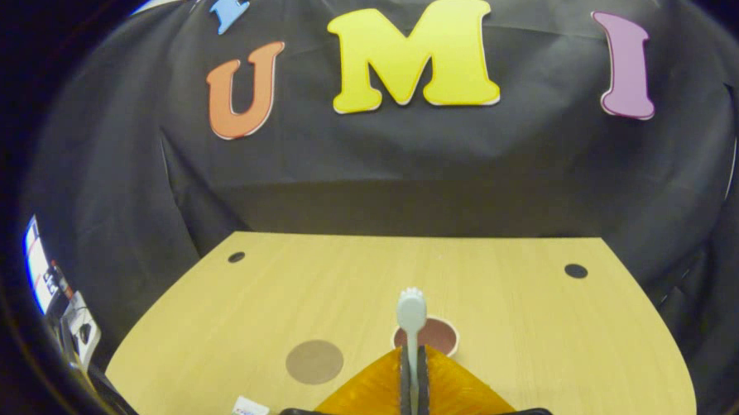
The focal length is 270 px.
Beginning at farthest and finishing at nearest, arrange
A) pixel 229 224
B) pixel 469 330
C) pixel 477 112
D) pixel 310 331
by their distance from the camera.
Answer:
1. pixel 229 224
2. pixel 477 112
3. pixel 310 331
4. pixel 469 330

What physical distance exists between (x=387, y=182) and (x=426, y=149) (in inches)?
4.74

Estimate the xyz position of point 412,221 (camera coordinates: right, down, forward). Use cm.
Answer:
(10.2, 3.9, 62.1)

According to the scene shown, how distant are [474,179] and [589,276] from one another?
34.3cm

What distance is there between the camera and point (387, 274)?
1.698 ft

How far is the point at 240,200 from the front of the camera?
2.398ft

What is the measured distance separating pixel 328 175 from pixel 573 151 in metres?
0.546

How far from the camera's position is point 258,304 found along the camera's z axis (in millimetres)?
466

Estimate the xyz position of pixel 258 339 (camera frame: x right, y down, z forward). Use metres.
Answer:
(-0.206, 0.247, 0.378)

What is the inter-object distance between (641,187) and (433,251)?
0.548 m

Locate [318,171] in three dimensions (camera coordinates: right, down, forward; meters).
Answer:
(-0.125, -0.099, 0.625)

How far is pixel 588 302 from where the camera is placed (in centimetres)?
32.0

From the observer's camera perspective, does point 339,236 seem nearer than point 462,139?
No

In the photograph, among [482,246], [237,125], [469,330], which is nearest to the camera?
[469,330]

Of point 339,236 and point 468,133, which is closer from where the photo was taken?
point 468,133

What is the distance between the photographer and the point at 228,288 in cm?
52.5

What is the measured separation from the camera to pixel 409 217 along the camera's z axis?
0.616 meters

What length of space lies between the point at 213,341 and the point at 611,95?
0.936 m

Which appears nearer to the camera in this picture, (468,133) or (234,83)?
(468,133)

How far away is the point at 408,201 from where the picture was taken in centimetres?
59.4

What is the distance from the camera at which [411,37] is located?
44.3 cm

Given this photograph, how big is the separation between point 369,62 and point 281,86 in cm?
23.0

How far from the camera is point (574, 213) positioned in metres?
0.476
